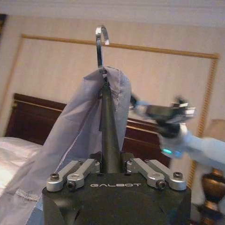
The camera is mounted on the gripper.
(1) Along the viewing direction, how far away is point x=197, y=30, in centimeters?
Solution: 198.1 cm
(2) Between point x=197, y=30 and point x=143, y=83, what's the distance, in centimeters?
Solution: 77.5 cm
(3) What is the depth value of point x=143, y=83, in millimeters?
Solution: 1998 mm
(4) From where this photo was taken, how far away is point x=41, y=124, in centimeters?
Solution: 210.0 cm
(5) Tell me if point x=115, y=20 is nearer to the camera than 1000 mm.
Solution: no
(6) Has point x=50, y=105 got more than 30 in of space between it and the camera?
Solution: yes
